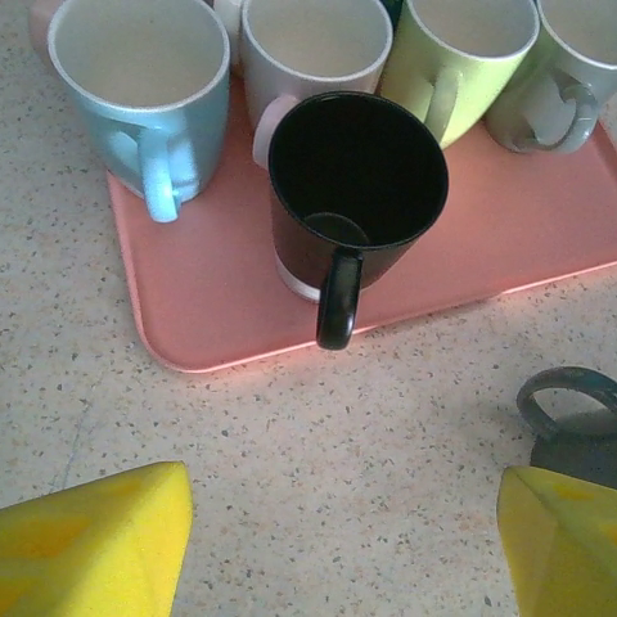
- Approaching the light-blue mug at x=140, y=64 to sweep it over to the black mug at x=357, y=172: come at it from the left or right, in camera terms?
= left
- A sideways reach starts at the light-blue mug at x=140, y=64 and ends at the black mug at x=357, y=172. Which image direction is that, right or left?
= right
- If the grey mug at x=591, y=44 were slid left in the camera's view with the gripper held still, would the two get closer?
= yes
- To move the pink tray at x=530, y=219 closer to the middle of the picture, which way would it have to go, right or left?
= left
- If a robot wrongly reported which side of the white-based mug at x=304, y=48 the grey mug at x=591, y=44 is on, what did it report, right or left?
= left
